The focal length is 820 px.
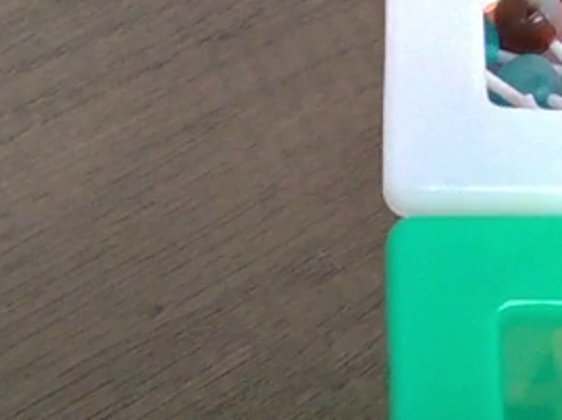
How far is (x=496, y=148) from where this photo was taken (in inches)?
3.18

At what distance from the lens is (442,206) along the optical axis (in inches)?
3.16

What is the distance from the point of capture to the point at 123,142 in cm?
17.3

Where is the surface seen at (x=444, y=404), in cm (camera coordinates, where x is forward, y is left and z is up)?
(7.4, -1.5, -1.8)

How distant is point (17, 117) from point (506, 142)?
0.12 metres

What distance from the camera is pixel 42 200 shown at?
6.63 inches

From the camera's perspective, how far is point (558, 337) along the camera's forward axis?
8.6 cm

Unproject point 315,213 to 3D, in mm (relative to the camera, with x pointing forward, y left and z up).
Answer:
(164, -7, -1)

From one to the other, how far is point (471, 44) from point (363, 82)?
0.09m

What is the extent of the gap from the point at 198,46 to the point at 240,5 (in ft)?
0.04

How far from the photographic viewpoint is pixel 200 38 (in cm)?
18.2

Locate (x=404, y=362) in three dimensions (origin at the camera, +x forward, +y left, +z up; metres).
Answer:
(0.076, -0.012, -0.015)

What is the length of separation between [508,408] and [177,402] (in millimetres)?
64

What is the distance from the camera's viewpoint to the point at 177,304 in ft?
0.52

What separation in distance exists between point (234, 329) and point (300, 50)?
0.06 m

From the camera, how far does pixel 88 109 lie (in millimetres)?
176

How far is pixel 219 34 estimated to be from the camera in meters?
0.18

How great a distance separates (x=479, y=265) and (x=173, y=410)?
8.7 centimetres
